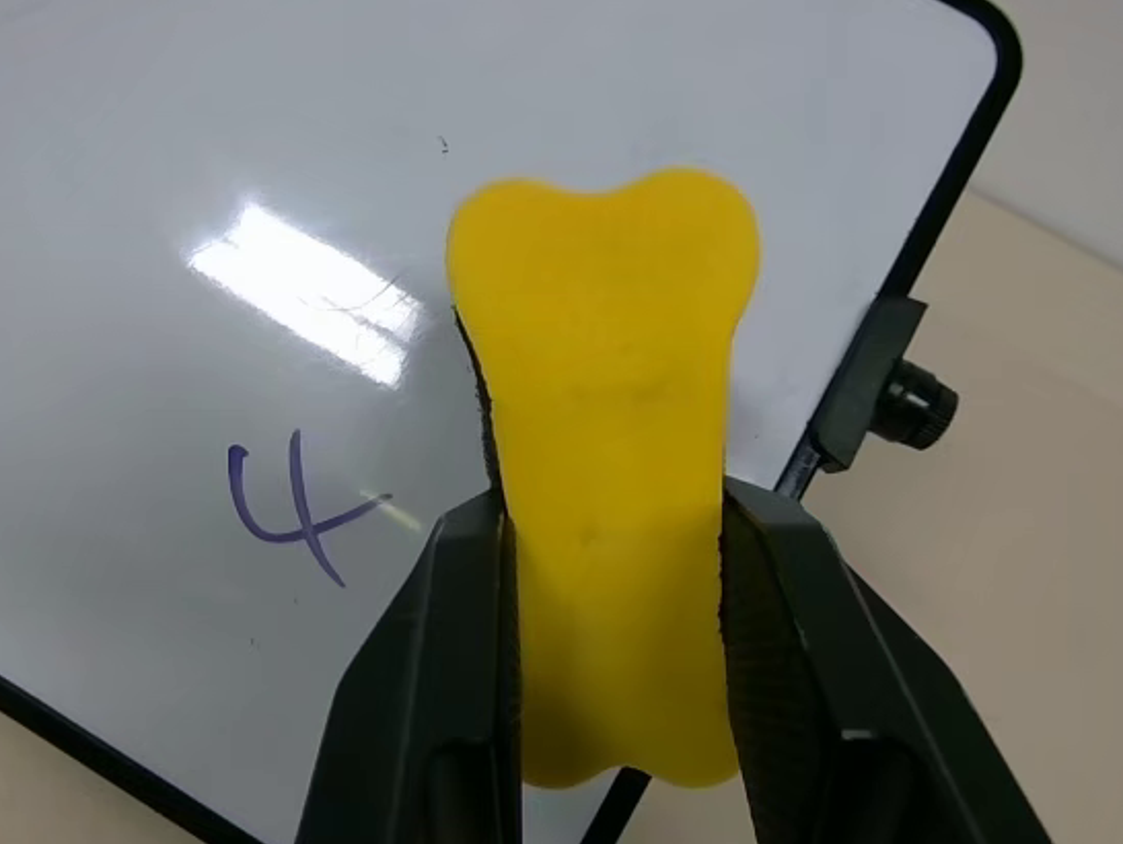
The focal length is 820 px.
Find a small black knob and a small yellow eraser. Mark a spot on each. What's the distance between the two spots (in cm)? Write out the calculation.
Small black knob: pixel (918, 408), depth: about 13.4 cm
Small yellow eraser: pixel (597, 301), depth: about 9.1 cm
Difference in the image plane: about 5.8 cm
Depth difference = 13.4 - 9.1 = 4.3 cm
Total distance = sqrt(difference in the image plane^2 + depth difference^2) = sqrt(5.8^2 + 4.3^2) = 7.2 cm
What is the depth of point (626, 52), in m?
0.146
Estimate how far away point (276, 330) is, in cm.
14.0
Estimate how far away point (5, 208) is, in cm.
14.1
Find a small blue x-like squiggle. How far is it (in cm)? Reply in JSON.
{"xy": [309, 532], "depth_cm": 13.7}
